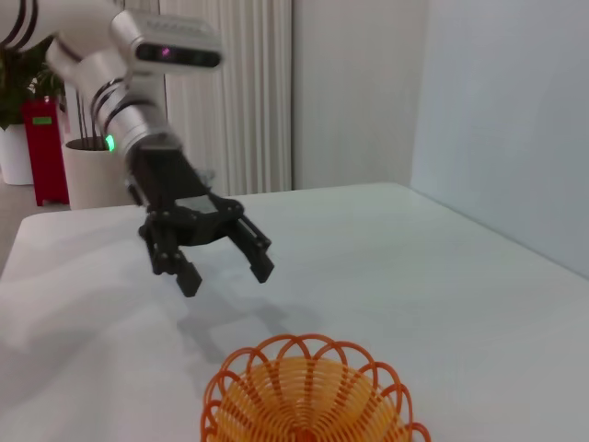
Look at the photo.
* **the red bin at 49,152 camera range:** 282 centimetres
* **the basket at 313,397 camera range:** 38 centimetres
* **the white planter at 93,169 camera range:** 239 centimetres
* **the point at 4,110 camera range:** 281 centimetres
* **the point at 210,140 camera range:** 152 centimetres
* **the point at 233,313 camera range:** 54 centimetres
